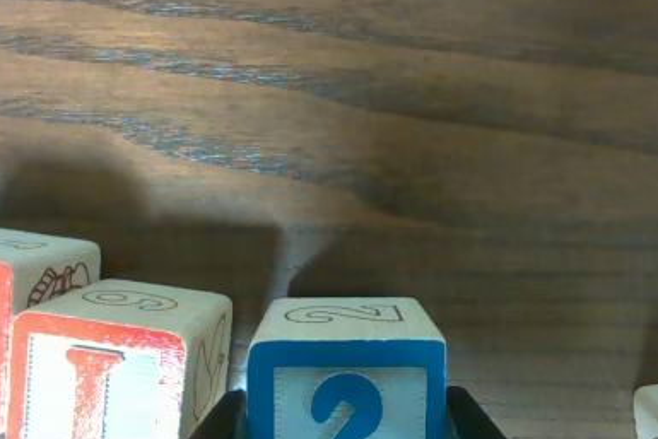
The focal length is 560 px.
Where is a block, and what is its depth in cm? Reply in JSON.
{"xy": [347, 352], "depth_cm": 7.9}
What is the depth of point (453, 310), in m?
0.115
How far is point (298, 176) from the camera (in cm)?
11.5
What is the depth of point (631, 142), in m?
0.109
